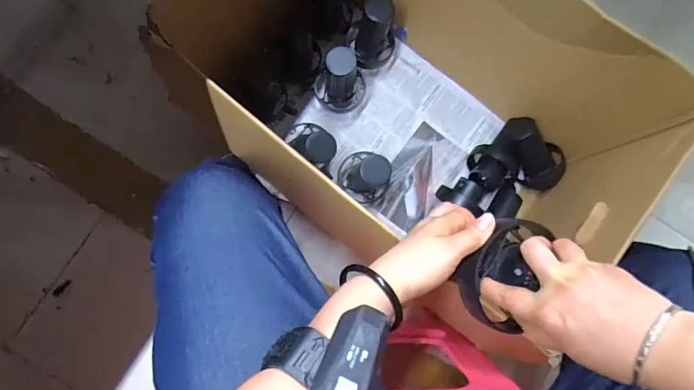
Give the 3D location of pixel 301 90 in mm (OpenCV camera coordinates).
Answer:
(-93, -214, 929)

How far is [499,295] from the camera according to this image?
364 mm

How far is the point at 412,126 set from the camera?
953 millimetres

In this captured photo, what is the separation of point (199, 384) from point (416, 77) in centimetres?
79.0

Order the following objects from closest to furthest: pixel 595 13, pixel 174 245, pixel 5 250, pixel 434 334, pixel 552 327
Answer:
pixel 552 327 < pixel 174 245 < pixel 595 13 < pixel 434 334 < pixel 5 250

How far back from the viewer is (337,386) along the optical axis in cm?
24.8

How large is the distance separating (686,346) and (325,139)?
58.9 centimetres

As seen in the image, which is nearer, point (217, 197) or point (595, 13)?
point (217, 197)

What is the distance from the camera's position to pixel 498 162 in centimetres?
88.5

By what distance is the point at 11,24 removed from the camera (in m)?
0.99

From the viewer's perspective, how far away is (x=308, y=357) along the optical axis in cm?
28.8

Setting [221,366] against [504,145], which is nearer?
[221,366]

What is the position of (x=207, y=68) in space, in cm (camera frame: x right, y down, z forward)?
(-22.4, -20.4, 73.0)

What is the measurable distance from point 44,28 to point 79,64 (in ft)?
0.68

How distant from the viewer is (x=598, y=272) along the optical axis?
32.2 cm

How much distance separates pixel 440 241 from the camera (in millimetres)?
369

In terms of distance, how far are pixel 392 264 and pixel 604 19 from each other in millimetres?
473

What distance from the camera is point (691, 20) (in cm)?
113.1

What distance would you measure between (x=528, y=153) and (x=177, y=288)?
73.3 centimetres

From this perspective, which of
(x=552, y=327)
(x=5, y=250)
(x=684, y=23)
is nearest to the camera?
(x=552, y=327)

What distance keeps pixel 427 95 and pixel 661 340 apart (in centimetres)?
73.7

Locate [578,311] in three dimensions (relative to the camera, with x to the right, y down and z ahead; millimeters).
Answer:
(159, 80, 313)

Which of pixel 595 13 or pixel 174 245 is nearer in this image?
pixel 174 245
